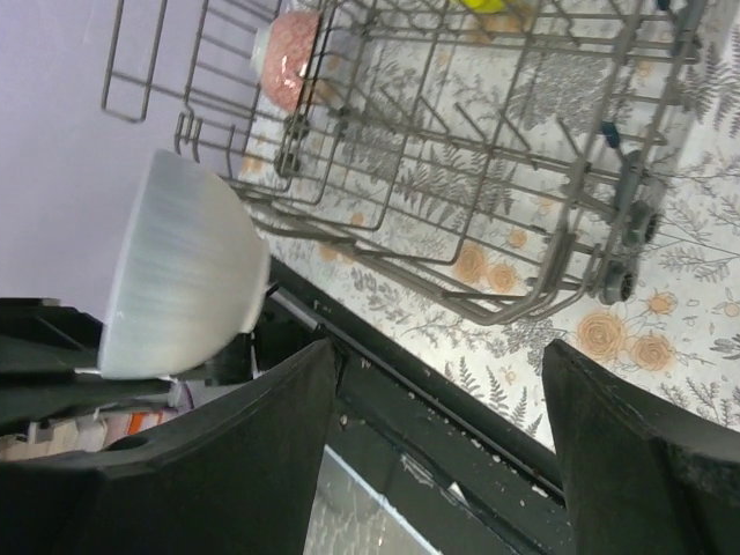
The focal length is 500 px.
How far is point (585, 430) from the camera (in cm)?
10.1
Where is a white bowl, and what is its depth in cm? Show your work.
Position in the image: (192, 266)
Opposite edges: (163, 375), (219, 178)
Apparent span = √((219 - 163)² + (375 - 178)²) = 205 px
True span ≈ 10.0 cm
Depth = focal length · true span / apparent span = 500 · 10.0 / 205 = 24.4 cm
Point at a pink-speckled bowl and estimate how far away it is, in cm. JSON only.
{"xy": [294, 26], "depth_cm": 50.5}
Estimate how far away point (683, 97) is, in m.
0.380
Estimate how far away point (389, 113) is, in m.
0.577
